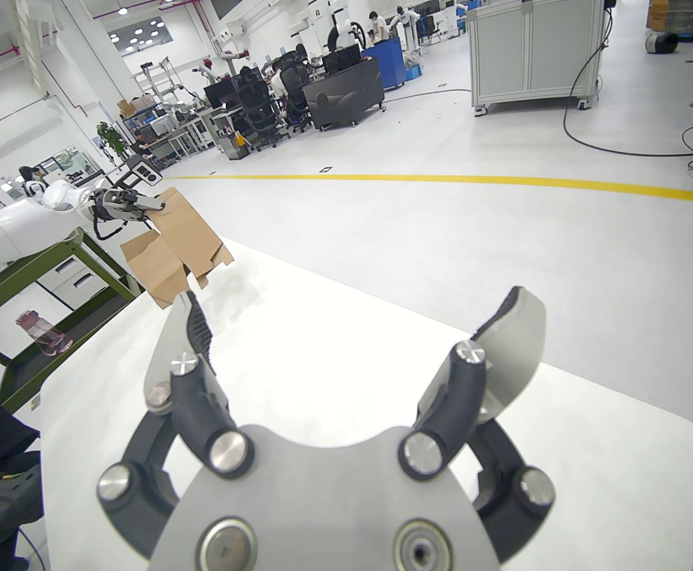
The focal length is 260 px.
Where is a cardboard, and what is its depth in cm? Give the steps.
Pixel: (159, 260)
Opposite edges: (138, 279), (205, 221)
Apparent size = sqrt((205 - 138)^2 + (279 - 221)^2) = 89 px
True size: about 15.7 cm
Distance from the camera = focal length * true size / apparent size = 260 * 15.7 / 89 = 45.9 cm
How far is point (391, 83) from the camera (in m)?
3.79
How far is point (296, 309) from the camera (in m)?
0.47
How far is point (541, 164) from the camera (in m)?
1.59
